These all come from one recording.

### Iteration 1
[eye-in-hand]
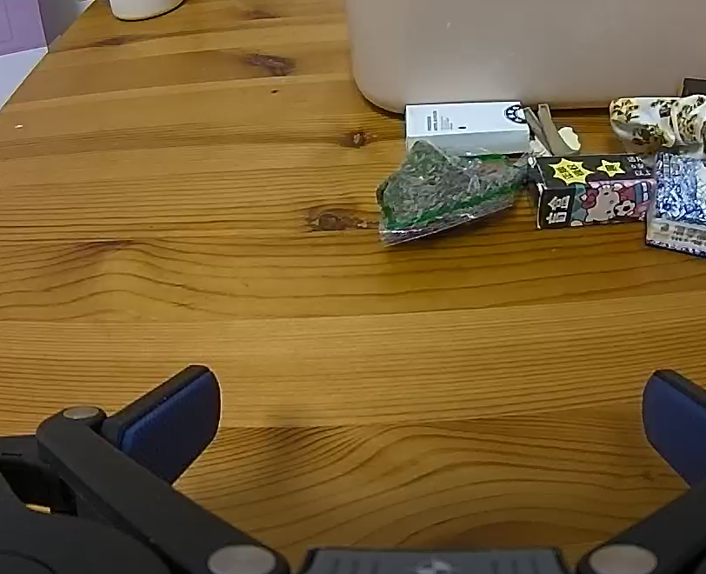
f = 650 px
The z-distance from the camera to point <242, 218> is 29.1 centimeters.
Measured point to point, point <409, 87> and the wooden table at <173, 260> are 14.5 centimeters apart.
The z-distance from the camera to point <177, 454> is 12.6 centimeters.

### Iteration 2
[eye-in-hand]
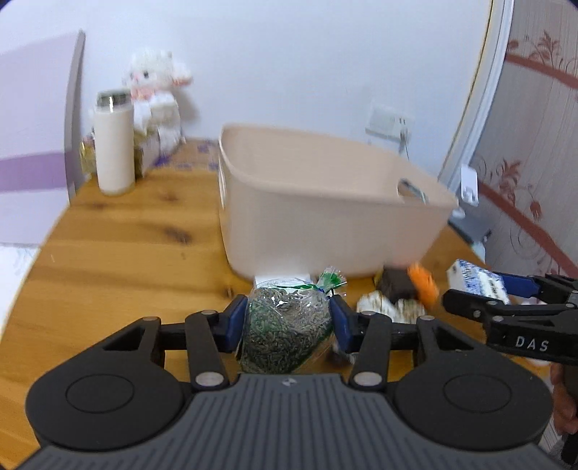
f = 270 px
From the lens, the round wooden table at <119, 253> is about 26.6 centimeters away.
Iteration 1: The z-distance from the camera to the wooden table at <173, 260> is 27.5 centimeters.
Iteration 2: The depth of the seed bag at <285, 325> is 12.9 centimeters.

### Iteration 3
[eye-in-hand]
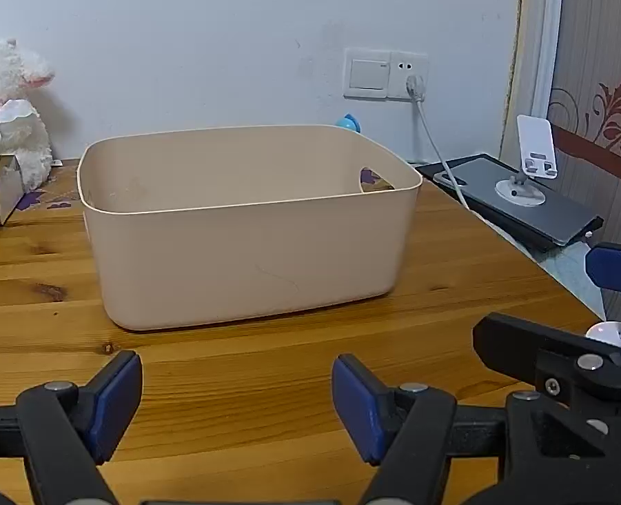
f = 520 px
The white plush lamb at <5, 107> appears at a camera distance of 59.5 centimeters.
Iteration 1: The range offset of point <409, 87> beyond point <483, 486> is 12.3 centimeters.
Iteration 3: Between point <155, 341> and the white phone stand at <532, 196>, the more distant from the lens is the white phone stand at <532, 196>.
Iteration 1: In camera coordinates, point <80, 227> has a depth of 29.6 centimeters.
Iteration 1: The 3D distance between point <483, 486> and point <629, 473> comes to 4.7 centimeters.
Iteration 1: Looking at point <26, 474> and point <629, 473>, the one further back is point <629, 473>.
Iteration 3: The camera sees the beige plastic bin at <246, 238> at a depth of 38.8 centimeters.
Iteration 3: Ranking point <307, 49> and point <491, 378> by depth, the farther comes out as point <307, 49>.
